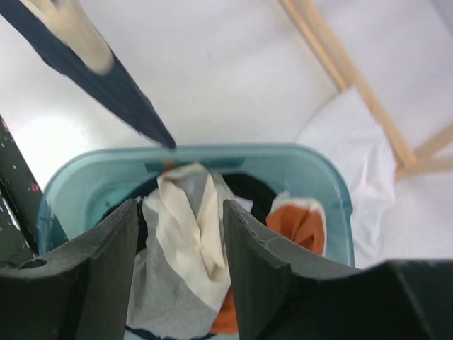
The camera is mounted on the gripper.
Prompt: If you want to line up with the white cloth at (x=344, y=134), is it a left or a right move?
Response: right

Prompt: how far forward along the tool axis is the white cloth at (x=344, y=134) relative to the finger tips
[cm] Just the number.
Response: 23.6

